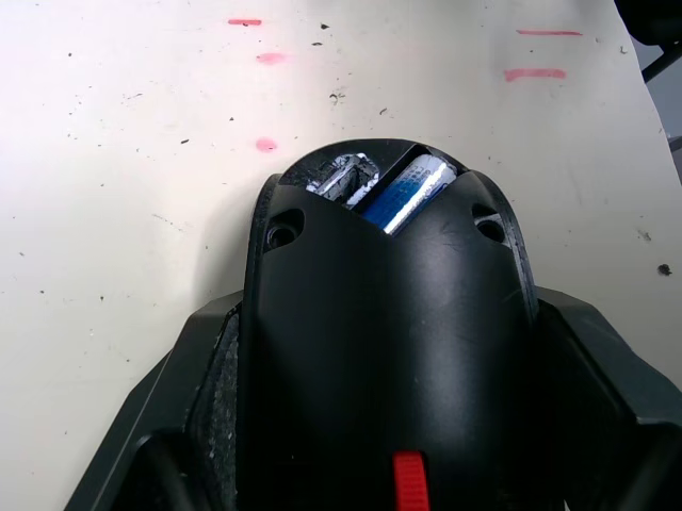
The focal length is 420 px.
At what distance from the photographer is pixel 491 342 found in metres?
0.08

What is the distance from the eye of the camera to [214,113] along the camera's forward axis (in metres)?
0.13

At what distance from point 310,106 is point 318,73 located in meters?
0.01

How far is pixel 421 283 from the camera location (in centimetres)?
8.1

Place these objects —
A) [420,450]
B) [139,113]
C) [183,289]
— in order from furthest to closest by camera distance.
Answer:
[139,113] > [183,289] > [420,450]

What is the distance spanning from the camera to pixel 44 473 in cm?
8.8

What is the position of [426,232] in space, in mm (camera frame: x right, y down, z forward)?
(18, -5, 86)

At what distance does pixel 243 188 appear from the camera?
0.382 feet

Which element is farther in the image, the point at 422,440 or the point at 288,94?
the point at 288,94

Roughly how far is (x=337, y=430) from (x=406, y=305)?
0.084 feet

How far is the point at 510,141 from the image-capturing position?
128 millimetres

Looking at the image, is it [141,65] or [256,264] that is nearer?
[256,264]

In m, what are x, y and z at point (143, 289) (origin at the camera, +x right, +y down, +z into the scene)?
(-0.049, 0.008, 0.104)

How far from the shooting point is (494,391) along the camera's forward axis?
7.4 cm

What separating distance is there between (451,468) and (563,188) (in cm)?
8.9

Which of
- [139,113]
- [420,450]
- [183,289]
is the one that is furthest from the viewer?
[139,113]

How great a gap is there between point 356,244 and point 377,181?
18mm

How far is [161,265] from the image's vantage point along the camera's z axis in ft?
0.35

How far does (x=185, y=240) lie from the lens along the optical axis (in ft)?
0.36

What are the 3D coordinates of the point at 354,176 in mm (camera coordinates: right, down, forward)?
(3, -18, 95)

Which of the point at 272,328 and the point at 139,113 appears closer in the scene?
the point at 272,328

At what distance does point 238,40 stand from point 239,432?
0.13 m

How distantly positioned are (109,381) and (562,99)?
0.15 m
